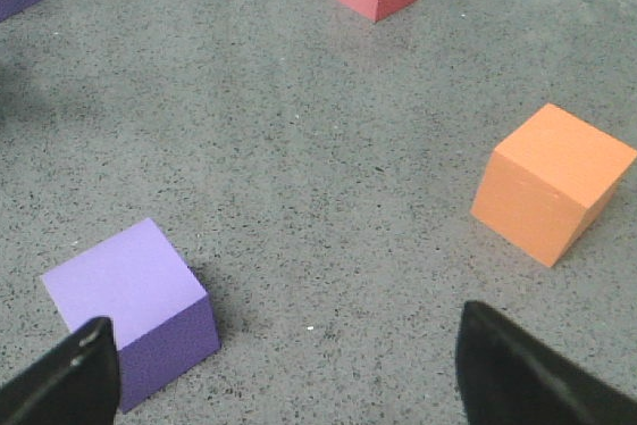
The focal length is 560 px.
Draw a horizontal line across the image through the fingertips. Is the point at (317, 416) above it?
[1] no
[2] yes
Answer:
[1]
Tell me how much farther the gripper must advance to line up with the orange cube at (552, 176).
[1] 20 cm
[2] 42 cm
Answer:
[1]
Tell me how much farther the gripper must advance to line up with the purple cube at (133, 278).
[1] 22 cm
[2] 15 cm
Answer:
[2]
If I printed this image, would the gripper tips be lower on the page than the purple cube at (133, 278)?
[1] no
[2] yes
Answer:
[2]
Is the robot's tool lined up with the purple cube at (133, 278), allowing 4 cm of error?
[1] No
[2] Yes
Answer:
[1]
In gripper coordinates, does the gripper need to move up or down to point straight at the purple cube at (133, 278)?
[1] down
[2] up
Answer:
[1]
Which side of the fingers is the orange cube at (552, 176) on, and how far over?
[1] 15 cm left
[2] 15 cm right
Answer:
[2]
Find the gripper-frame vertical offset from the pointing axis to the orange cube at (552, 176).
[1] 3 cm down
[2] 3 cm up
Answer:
[1]
